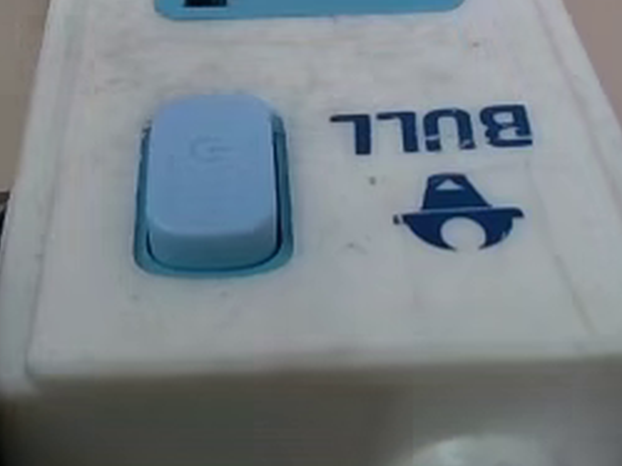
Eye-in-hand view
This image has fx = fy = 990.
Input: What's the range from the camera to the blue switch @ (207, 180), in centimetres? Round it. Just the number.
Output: 8
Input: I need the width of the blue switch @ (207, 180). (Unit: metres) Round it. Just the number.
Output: 0.01
